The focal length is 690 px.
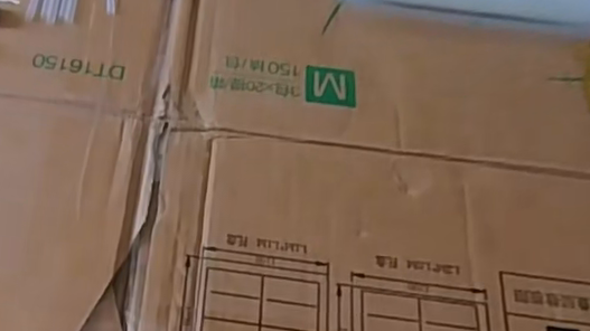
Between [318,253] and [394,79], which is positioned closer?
[318,253]

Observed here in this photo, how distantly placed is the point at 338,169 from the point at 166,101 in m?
0.12

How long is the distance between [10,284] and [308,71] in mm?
253

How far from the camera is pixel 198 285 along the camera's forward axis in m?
0.39

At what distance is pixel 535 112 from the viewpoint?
1.701ft

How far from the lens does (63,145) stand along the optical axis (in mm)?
418

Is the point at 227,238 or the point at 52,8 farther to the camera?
the point at 52,8

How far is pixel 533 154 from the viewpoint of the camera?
0.49 metres

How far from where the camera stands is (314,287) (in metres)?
0.40

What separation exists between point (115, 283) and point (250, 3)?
249 mm

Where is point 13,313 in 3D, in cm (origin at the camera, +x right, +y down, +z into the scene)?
(-15.3, 8.1, 35.0)

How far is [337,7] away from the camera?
543 millimetres

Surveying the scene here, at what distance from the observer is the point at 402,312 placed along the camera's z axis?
41.0 cm

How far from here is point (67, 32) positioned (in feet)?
1.57

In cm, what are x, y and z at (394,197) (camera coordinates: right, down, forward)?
(5.8, 2.1, 45.1)

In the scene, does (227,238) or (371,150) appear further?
(371,150)

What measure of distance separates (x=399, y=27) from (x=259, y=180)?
181 millimetres

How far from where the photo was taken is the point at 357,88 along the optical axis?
49.7 cm

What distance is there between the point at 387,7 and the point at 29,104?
27.8 cm

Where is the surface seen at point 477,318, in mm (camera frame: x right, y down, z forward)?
(99, 88, 418)

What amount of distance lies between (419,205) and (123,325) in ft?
0.65
